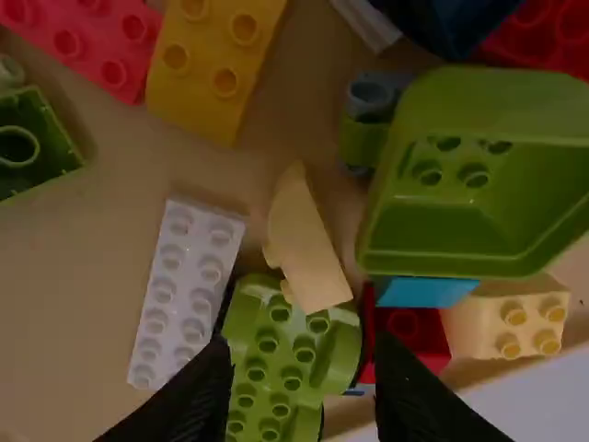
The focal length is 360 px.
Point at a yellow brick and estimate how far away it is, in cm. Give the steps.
Location: (216, 64)
Opposite edges: (157, 40), (260, 74)
Apparent size = √((260 - 157)² + (74 - 40)²) = 108 px
Real size ≈ 3.3 cm
Depth = focal length × real size / apparent size = 360 × 3.3 / 108 = 11.0 cm
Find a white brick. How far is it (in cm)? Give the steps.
Location: (185, 295)
Opposite edges: (146, 290), (219, 308)
Apparent size = √((219 - 146)² + (308 - 290)²) = 75 px
Real size ≈ 3.2 cm
Depth = focal length × real size / apparent size = 360 × 3.2 / 75 = 15.4 cm
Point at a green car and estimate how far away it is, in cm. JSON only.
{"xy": [262, 345], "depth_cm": 14.7}
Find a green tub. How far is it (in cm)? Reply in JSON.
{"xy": [479, 102], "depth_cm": 8.3}
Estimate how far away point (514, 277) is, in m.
0.126
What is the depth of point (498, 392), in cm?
19.2
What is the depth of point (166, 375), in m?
0.166
